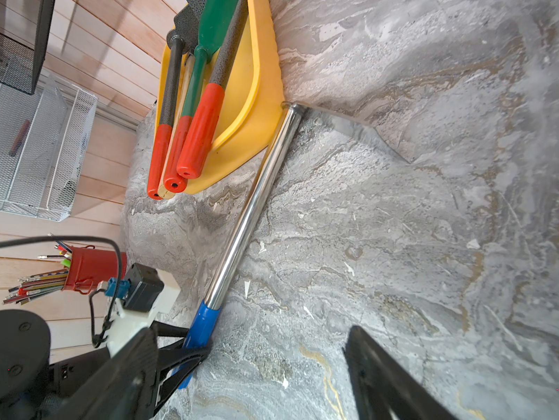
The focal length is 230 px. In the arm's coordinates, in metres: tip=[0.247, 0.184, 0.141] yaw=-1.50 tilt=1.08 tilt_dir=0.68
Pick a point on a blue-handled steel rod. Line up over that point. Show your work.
Blue-handled steel rod: pixel (203, 324)
Where the gripper would land: (378, 321)
Offset right in the image ~ -0.199 m
Offset up in the image ~ -0.014 m
Image right, in the arm's axes = (cos(yaw), sin(yaw)) = (cos(-1.50), sin(-1.50)) = (0.071, -0.997)
Image up, in the arm's axes = (-sin(yaw), cos(yaw)) = (0.997, 0.071)
Move = offset right * image right + offset up * image up = -0.199 * (0.071, -0.997) + (-0.014) * (0.997, 0.071) = (-0.028, 0.197) m
Goal = tip + move = (0.247, 0.184) + (-0.028, 0.197) = (0.219, 0.381) m
Distance to move = sqrt((-0.028)**2 + 0.197**2) = 0.199 m
Lined up to begin with (within 0.02 m)? 0.199 >= 0.02, so no
